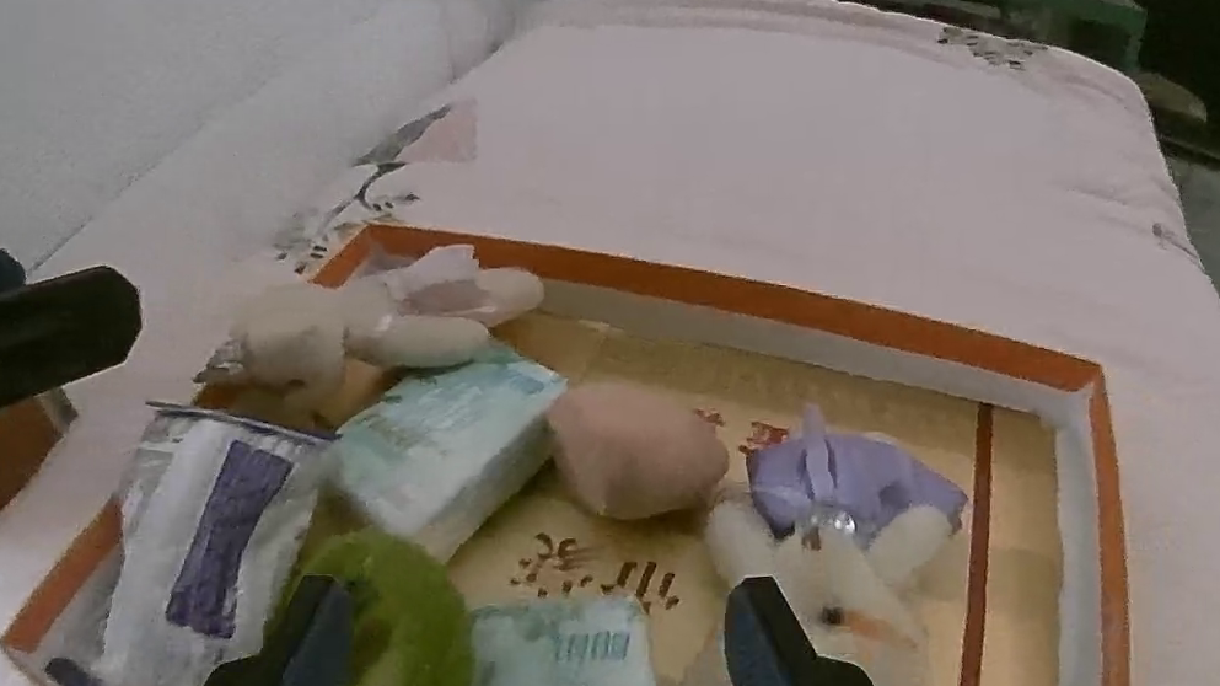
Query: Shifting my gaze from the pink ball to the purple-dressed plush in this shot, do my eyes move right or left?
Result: Right.
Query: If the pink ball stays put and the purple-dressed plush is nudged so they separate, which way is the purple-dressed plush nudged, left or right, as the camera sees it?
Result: Right.
